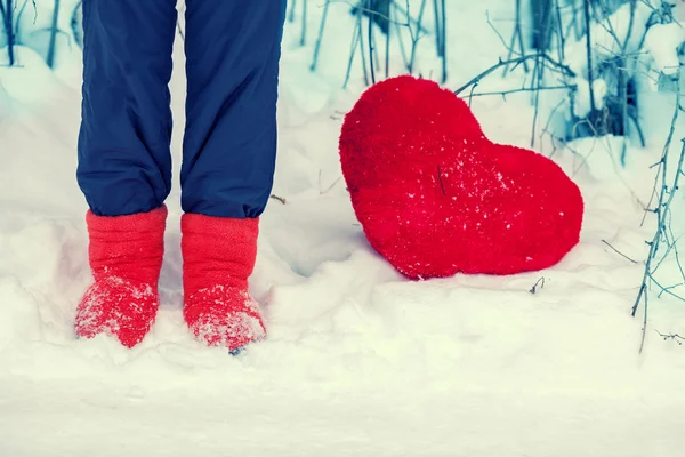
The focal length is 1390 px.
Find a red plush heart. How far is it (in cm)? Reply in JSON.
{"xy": [450, 186], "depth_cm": 216.8}
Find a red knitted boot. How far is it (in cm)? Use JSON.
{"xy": [122, 275], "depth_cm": 197.4}
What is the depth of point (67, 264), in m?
2.077
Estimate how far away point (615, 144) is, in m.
2.624
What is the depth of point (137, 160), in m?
1.924
